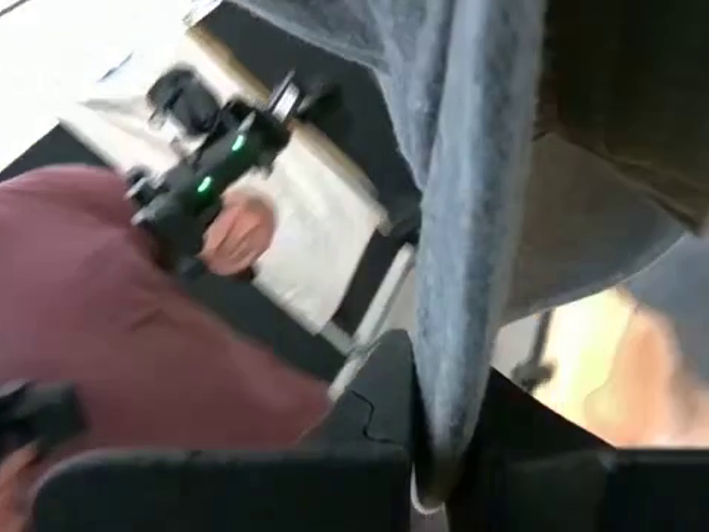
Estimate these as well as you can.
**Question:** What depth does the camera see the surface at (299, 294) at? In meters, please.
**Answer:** About 2.415 m

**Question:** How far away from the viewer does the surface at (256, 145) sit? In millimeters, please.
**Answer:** About 588 mm

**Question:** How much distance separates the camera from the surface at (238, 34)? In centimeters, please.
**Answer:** About 273.5 cm

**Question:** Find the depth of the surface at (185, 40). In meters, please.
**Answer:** About 2.566 m

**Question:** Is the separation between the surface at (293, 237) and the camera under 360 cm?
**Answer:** Yes

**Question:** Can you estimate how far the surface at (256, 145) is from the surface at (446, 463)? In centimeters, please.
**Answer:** About 56.0 cm

